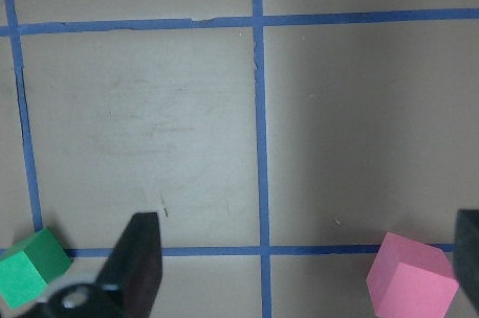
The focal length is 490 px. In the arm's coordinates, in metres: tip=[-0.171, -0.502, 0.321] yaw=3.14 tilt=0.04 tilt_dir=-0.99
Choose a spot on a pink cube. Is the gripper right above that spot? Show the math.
Pink cube: at (413, 286)
Going straight down, the gripper lands at: (298, 83)
Error right in the image ≈ 0.102 m
Error up in the image ≈ -0.180 m
Image right, in the arm's axes = (cos(yaw), sin(yaw)) = (cos(3.14), sin(3.14)) = (-1.000, 0.002)
Image up, in the arm's axes = (-sin(yaw), cos(yaw)) = (-0.002, -1.000)
Move = error right × image right + error up × image up = 0.102 × (-1.000, 0.002) + (-0.180) × (-0.002, -1.000) = (-0.102, 0.180) m
New position = tip + move = (-0.171, -0.502) + (-0.102, 0.180) = (-0.273, -0.322) m
Distance to move = √((-0.102)² + 0.180²) = 0.207 m
Lined up (within 0.02 m)? 0.207 ≥ 0.02, so no
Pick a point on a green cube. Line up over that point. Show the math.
Green cube: at (36, 259)
Going straight down, the gripper lands at: (298, 83)
Error right in the image ≈ -0.257 m
Error up in the image ≈ -0.164 m
Image right, in the arm's axes = (cos(yaw), sin(yaw)) = (cos(3.14), sin(3.14)) = (-1.000, 0.002)
Image up, in the arm's axes = (-sin(yaw), cos(yaw)) = (-0.002, -1.000)
Move = error right × image right + error up × image up = -0.257 × (-1.000, 0.002) + (-0.164) × (-0.002, -1.000) = (0.257, 0.163) m
New position = tip + move = (-0.171, -0.502) + (0.257, 0.163) = (0.086, -0.339) m
Distance to move = √(0.257² + 0.163²) = 0.304 m
Lined up already (within 0.02 m)? 0.304 ≥ 0.02, so no
